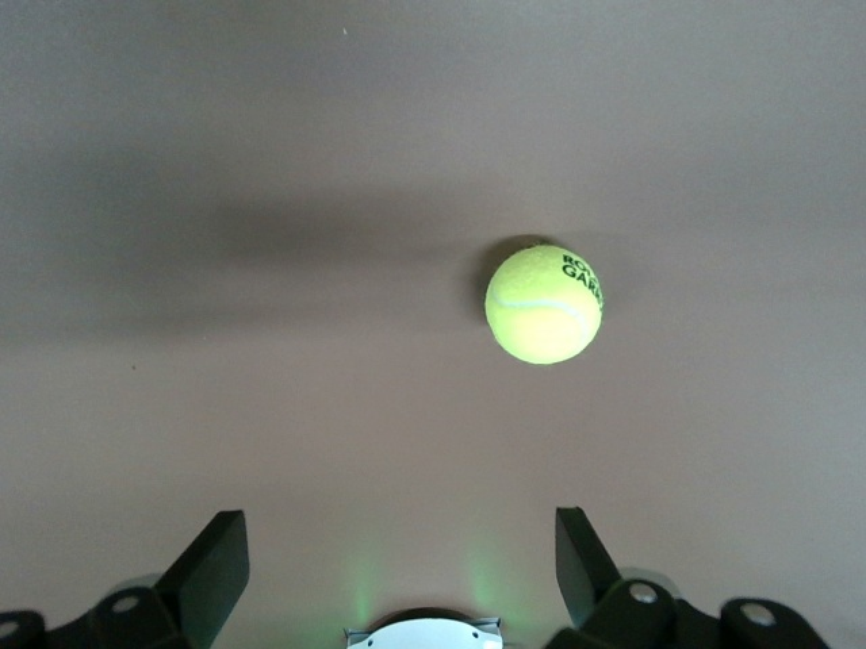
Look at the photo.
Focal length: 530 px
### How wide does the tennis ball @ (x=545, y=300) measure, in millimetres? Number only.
68

